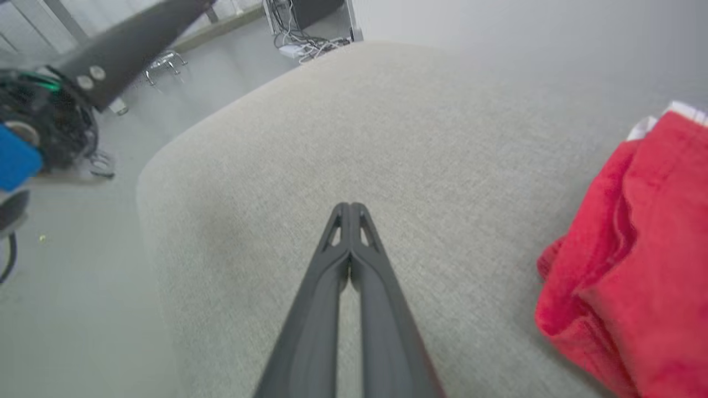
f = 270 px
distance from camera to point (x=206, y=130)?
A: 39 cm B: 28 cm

A

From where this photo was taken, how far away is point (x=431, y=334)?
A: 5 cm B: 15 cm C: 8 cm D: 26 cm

B

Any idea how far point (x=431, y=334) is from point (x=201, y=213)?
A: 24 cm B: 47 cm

A

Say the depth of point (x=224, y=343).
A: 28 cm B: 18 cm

B

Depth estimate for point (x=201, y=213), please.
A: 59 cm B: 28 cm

B

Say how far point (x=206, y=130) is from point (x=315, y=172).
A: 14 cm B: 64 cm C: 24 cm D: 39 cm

C

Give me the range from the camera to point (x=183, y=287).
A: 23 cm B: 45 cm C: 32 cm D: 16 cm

A

